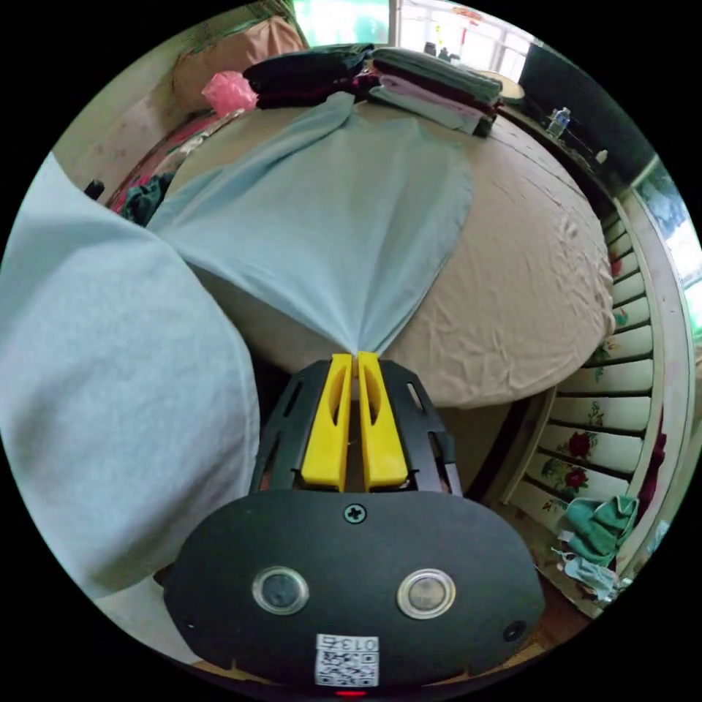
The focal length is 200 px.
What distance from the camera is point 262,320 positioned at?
217 millimetres

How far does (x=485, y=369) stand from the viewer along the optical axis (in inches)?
7.96

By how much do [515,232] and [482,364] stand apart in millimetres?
238

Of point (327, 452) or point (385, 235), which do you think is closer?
point (327, 452)

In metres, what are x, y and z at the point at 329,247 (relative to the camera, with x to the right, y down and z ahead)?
(-0.027, -0.129, 0.225)

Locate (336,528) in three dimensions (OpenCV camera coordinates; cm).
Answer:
(-0.4, 4.3, 4.0)

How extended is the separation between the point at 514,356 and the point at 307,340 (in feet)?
0.806

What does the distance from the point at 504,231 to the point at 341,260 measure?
258 millimetres

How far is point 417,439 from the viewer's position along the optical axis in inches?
2.70

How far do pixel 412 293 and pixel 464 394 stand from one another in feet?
0.407

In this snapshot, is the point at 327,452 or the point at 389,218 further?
the point at 389,218

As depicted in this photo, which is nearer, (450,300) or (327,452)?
(327,452)

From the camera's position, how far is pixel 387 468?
60mm

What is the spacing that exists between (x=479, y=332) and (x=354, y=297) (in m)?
0.148

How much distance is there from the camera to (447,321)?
21.0cm

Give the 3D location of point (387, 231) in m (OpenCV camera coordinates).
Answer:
(0.044, -0.152, 0.223)

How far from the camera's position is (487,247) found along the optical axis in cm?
22.2

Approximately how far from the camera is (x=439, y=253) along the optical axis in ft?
0.717

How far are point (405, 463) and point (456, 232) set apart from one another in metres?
0.283

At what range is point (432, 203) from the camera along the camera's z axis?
22.9 centimetres

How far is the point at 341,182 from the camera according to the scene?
23.4 centimetres
